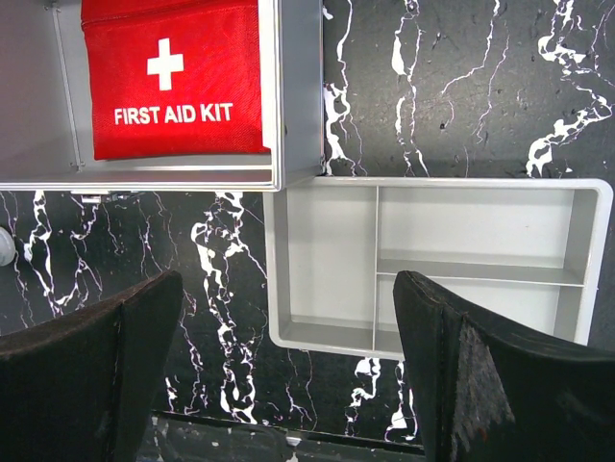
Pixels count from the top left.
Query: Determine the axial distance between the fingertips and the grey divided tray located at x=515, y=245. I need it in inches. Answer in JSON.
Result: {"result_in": 3.6}
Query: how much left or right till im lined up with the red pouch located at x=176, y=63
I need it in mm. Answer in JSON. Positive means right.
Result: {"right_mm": -87}
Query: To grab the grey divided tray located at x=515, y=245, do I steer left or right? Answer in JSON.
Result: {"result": "right"}
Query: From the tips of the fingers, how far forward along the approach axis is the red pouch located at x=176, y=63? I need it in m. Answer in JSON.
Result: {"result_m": 0.197}
